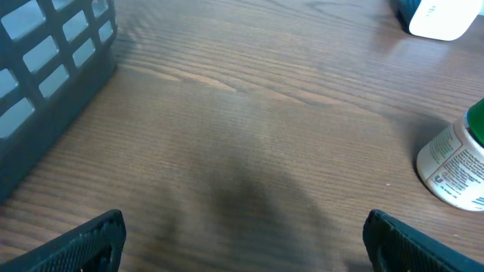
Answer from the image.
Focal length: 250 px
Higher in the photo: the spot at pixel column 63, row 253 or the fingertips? the fingertips
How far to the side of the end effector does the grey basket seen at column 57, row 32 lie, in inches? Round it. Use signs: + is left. +5
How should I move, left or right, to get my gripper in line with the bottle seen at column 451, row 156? right
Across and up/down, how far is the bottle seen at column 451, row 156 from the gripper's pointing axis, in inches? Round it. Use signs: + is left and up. (-6, -1)
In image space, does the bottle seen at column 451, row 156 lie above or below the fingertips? above
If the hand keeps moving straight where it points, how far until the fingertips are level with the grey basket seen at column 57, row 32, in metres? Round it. 0.10
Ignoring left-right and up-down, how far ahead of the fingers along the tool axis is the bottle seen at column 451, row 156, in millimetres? 95
